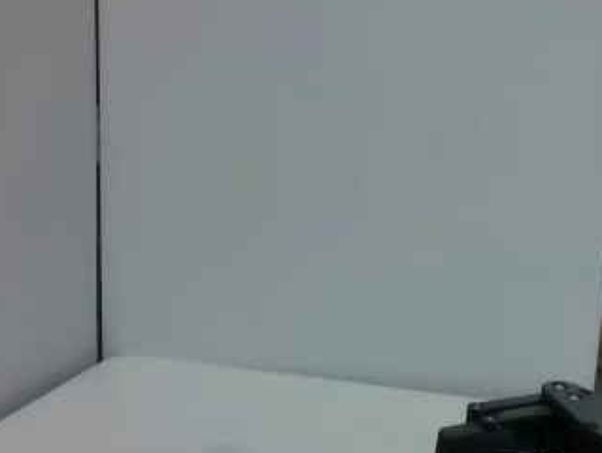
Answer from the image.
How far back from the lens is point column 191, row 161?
It's about 35.4 in away.
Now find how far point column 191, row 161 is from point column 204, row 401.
It's about 7.4 in.
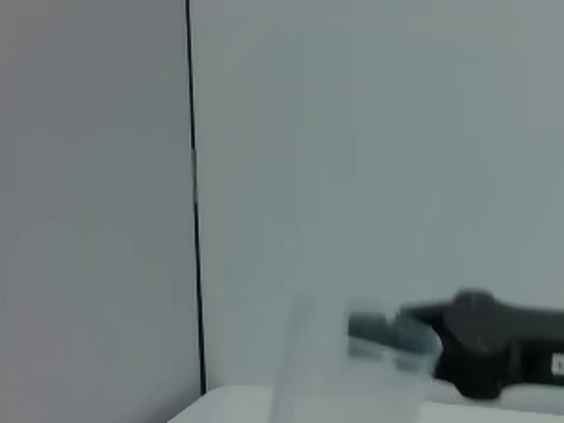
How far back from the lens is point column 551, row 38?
It's about 32.2 in away.
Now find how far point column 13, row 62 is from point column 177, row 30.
It's about 8.7 in.
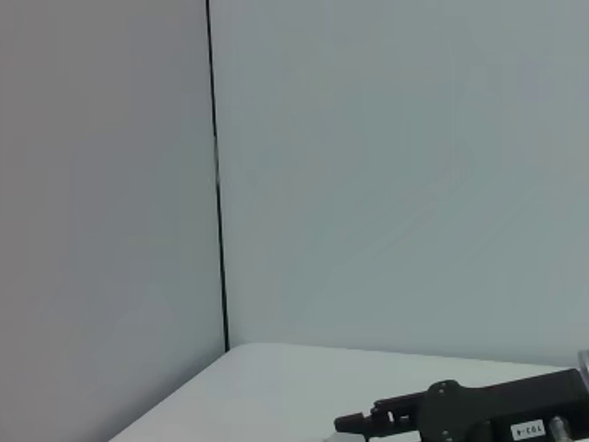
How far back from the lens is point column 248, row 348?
It's about 36.7 in away.
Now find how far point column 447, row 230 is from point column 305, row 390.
It's about 7.5 in.
